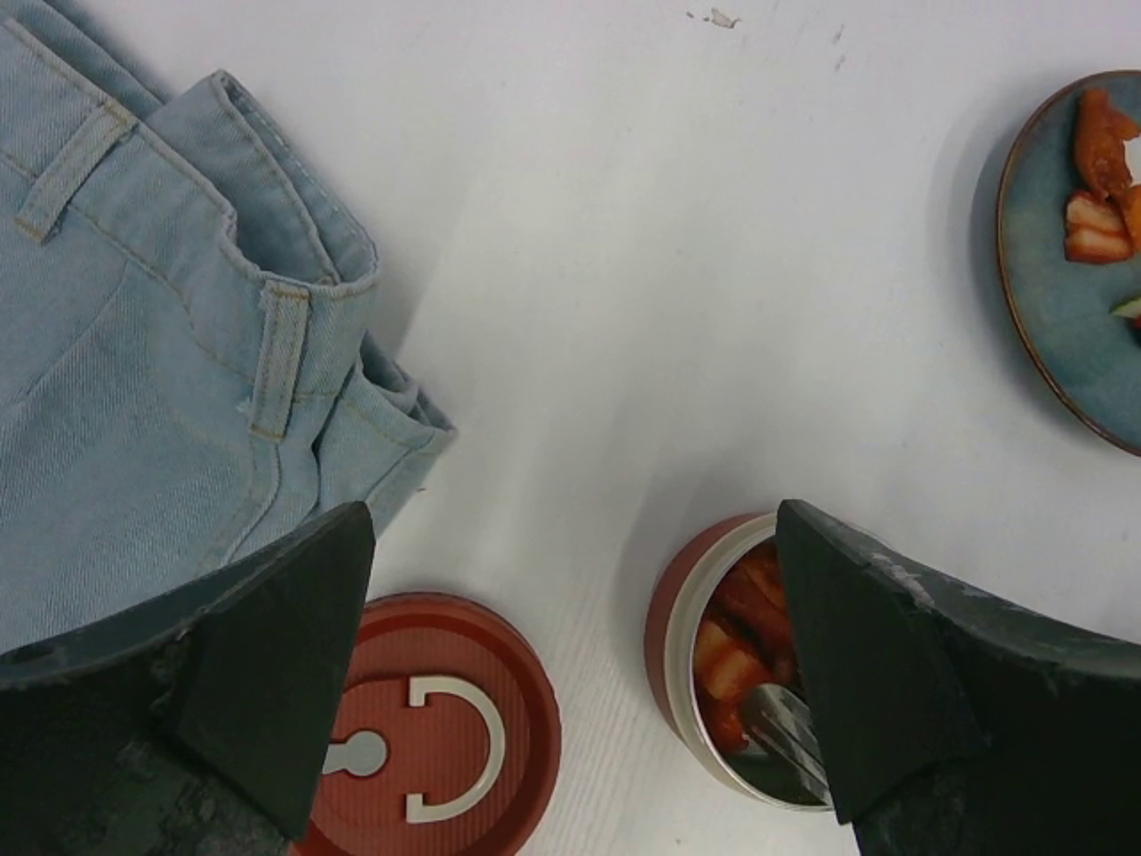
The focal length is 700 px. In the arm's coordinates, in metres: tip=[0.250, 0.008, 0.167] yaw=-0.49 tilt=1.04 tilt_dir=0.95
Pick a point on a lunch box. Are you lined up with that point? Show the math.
Lunch box: pixel (687, 609)
Going straight down, the gripper lands at: (498, 522)
Offset right in the picture ≈ 0.068 m
Offset up in the picture ≈ -0.033 m
Picture right, in the arm's axes = (cos(yaw), sin(yaw)) = (cos(-0.49), sin(-0.49)) = (0.882, -0.471)
Picture up, in the arm's axes = (-sin(yaw), cos(yaw)) = (0.471, 0.882)
Move = offset right × picture right + offset up × picture up = 0.068 × (0.882, -0.471) + (-0.033) × (0.471, 0.882) = (0.044, -0.061) m
New position = tip + move = (0.250, 0.008) + (0.044, -0.061) = (0.294, -0.053) m
Distance to move = √(0.044² + (-0.061)²) = 0.075 m
Lined up (within 0.02 m)? 0.075 ≥ 0.02, so no
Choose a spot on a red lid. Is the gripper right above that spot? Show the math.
Red lid: pixel (418, 739)
Going straight down, the gripper lands at: (498, 522)
Offset right in the picture ≈ -0.031 m
Offset up in the picture ≈ -0.081 m
Picture right, in the arm's axes = (cos(yaw), sin(yaw)) = (cos(-0.49), sin(-0.49)) = (0.882, -0.471)
Picture up, in the arm's axes = (-sin(yaw), cos(yaw)) = (0.471, 0.882)
Move = offset right × picture right + offset up × picture up = -0.031 × (0.882, -0.471) + (-0.081) × (0.471, 0.882) = (-0.065, -0.057) m
New position = tip + move = (0.250, 0.008) + (-0.065, -0.057) = (0.185, -0.049) m
Distance to move = √((-0.065)² + (-0.057)²) = 0.086 m
Lined up (within 0.02 m)? 0.086 ≥ 0.02, so no
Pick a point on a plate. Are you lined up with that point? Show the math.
Plate: pixel (1054, 304)
Going straight down, the gripper lands at: (498, 522)
Offset right in the picture ≈ 0.288 m
Offset up in the picture ≈ 0.112 m
Picture right, in the arm's axes = (cos(yaw), sin(yaw)) = (cos(-0.49), sin(-0.49)) = (0.882, -0.471)
Picture up, in the arm's axes = (-sin(yaw), cos(yaw)) = (0.471, 0.882)
Move = offset right × picture right + offset up × picture up = 0.288 × (0.882, -0.471) + 0.112 × (0.471, 0.882) = (0.307, -0.037) m
New position = tip + move = (0.250, 0.008) + (0.307, -0.037) = (0.557, -0.029) m
Distance to move = √(0.307² + (-0.037)²) = 0.309 m
Lined up (within 0.02 m)? 0.309 ≥ 0.02, so no
